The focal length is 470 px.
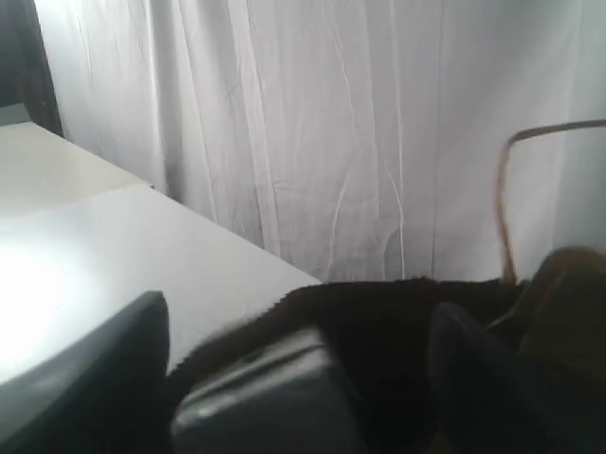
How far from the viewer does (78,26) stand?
1401 mm

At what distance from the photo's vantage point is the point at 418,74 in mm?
586

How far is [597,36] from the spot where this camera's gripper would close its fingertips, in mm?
427

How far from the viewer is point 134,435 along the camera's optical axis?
0.328ft

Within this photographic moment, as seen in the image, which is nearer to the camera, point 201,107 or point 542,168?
point 542,168

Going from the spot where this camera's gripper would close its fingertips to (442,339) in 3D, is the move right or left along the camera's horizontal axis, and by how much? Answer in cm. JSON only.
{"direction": "right", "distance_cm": 3.3}

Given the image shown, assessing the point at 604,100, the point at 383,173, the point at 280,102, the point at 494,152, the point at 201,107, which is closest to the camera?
the point at 604,100

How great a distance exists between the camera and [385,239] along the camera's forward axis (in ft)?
2.325

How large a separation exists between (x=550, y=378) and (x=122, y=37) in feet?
4.486

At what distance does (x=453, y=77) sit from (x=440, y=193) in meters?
0.145

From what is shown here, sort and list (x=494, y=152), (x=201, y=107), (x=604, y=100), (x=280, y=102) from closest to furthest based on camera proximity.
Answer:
1. (x=604, y=100)
2. (x=494, y=152)
3. (x=280, y=102)
4. (x=201, y=107)

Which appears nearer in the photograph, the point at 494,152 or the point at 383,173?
the point at 494,152

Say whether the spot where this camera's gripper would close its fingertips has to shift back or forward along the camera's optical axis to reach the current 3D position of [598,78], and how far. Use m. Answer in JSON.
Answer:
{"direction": "forward", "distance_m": 0.294}

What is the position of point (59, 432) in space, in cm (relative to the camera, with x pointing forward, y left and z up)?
(6.7, 3.5, -3.2)

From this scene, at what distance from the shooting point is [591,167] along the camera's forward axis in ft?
1.421

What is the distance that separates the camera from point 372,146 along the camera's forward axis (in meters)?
0.687

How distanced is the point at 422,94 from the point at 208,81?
0.589 meters

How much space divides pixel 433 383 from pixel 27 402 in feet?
0.284

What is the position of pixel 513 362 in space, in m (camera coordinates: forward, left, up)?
(0.089, -0.040, -0.029)

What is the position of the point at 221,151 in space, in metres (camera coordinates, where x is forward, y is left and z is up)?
(1.094, 0.189, 0.130)

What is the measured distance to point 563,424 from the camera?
0.069 meters

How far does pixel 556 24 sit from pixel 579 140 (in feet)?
0.363

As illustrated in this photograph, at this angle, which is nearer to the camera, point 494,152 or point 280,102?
point 494,152

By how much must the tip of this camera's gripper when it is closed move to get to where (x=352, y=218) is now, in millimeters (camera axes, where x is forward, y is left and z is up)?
(645, -84, 13)

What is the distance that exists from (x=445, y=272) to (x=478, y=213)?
104 mm

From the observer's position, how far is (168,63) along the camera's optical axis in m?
1.114

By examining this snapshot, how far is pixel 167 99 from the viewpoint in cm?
117.3
